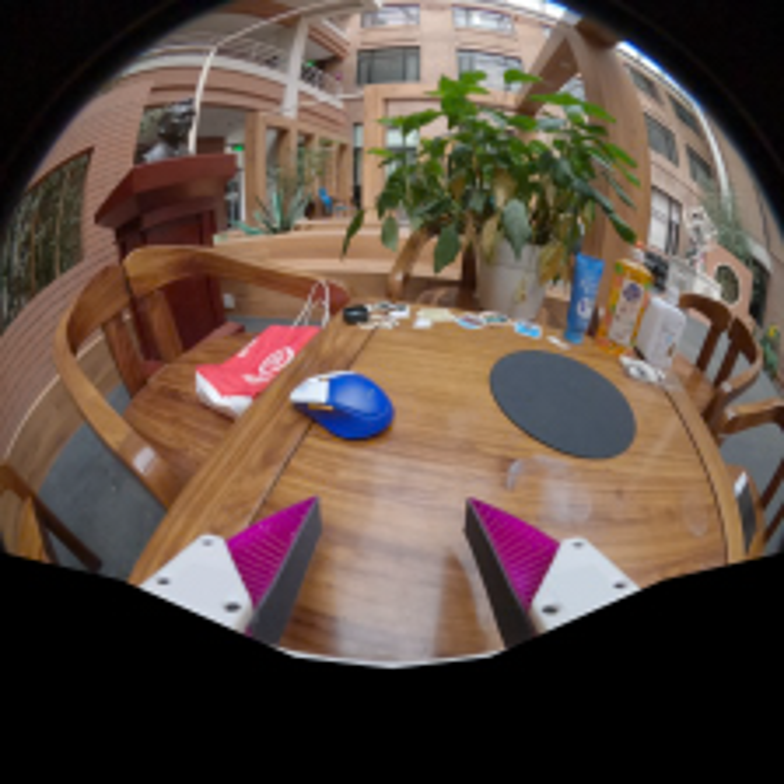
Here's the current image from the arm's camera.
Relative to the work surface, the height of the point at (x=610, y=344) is 1.7 cm.
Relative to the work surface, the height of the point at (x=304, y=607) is 0.0 cm.
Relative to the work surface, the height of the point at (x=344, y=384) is 3.9 cm.
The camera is 20.9 cm above the work surface.
